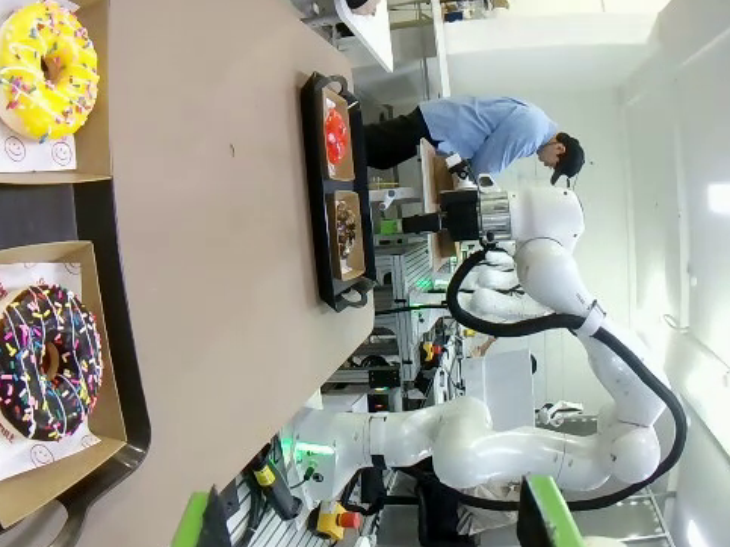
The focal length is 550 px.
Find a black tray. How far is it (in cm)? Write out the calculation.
Location: (340, 295)
Edge pixels: (328, 78), (348, 305)
Size in the image = √((348 - 328)² + (305 - 78)²) = 228 px
Real size ≈ 39.9 cm
Distance from the camera = focal length · real size / size in the image = 550 · 39.9 / 228 = 96.2 cm
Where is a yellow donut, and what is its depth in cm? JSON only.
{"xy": [41, 68], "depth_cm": 27.8}
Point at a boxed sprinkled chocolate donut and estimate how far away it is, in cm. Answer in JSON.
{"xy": [17, 313], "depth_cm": 25.5}
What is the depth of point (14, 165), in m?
0.28
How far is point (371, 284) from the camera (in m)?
1.09
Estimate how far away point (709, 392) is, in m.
3.45
